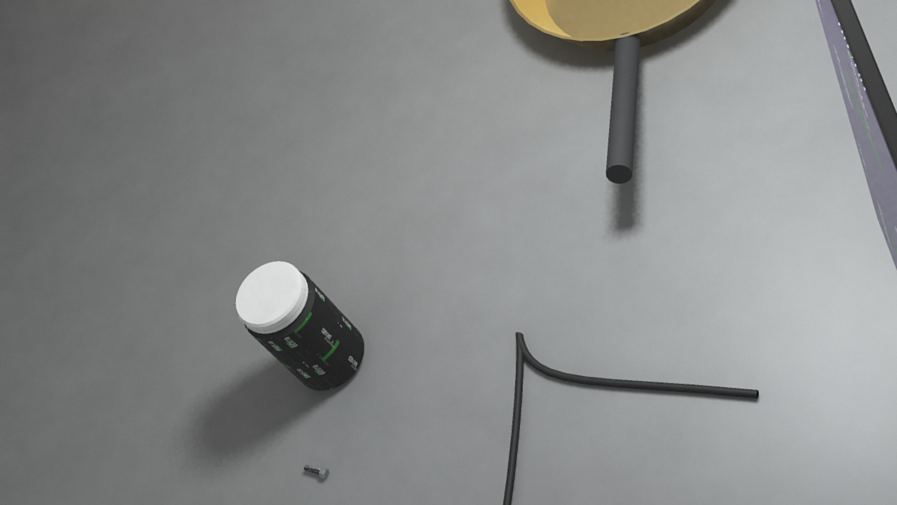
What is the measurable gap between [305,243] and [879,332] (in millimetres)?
544

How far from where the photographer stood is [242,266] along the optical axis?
1.346m

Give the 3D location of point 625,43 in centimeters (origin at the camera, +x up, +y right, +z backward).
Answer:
(18.6, 15.8, -123.8)

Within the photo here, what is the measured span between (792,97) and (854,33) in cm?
56.9

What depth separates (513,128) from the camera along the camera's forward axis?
1301 mm

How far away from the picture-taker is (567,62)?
4.323 feet

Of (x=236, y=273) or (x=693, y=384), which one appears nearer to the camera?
(x=693, y=384)

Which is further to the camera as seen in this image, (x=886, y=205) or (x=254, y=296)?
(x=254, y=296)

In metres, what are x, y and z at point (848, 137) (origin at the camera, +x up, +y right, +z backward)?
(0.095, 0.332, -1.150)

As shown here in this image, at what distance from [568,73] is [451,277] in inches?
9.14

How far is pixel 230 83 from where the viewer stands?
149.5 cm

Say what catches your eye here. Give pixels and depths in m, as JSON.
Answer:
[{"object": "bolt", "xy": [317, 470], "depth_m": 1.179}]

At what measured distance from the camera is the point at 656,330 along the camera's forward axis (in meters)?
1.126

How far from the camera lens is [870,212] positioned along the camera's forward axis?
1.106 metres

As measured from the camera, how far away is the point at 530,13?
52.16 inches

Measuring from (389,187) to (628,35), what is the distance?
267mm

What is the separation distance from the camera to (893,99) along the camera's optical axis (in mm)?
1152

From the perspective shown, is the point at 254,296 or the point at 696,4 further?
the point at 696,4
